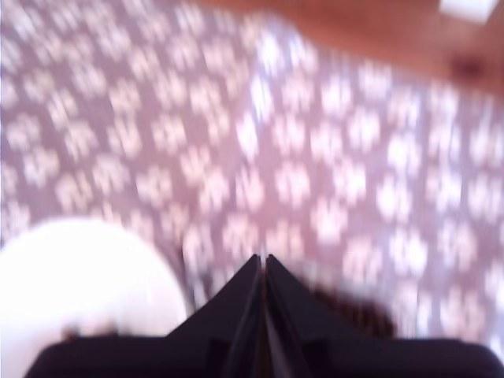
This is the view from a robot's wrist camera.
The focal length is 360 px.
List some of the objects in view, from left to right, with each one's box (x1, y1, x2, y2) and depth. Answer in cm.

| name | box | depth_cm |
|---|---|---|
| white plastic object | [0, 218, 187, 378] | 21.7 |
| dark brown object | [312, 288, 397, 338] | 23.9 |

